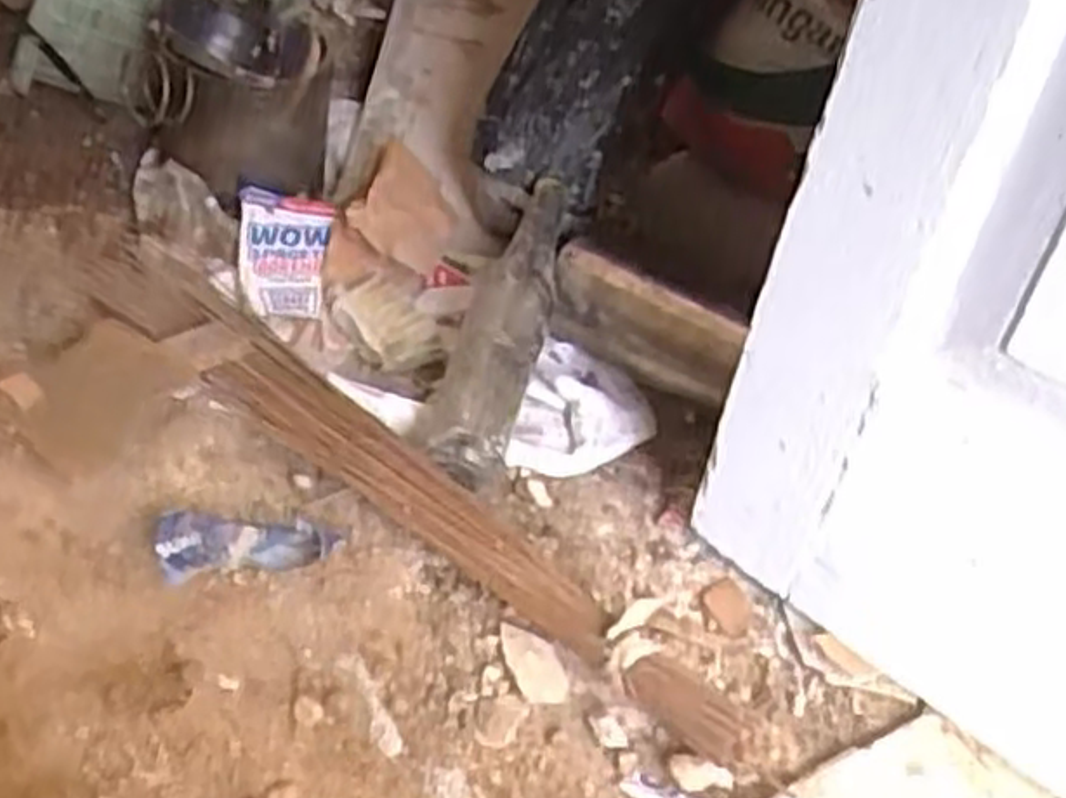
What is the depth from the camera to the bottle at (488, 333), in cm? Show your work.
Opposite edges: (563, 184), (442, 468)
True size across the line of sight ~ 22.2 cm
Size in the image = sqrt((563 - 442)**2 + (468 - 184)**2) = 309 px
Focal length ~ 1160 px
Distance = focal length * true size / size in the image = 1160 * 22.2 / 309 = 83.3 cm
